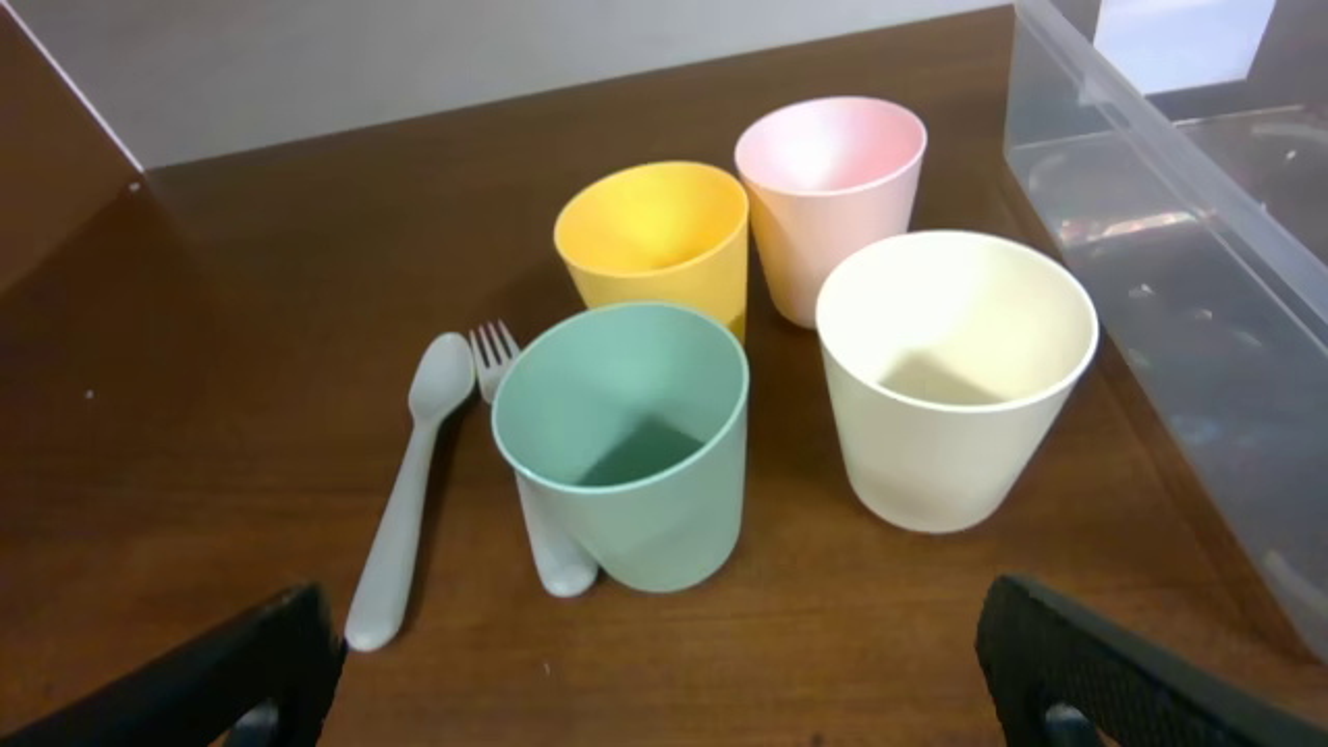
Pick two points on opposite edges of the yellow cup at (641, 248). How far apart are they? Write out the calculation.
Real span: about 7.2 cm
Edges: (556, 247), (745, 251)
Apparent span = sqrt((745 - 556)^2 + (251 - 247)^2) = 189 px
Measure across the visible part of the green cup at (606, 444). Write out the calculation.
Real span: about 7.2 cm
Edges: (497, 439), (744, 451)
Apparent span = sqrt((744 - 497)^2 + (451 - 439)^2) = 247 px
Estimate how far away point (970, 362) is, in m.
0.24
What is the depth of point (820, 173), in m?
0.32
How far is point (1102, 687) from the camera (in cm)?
7.0
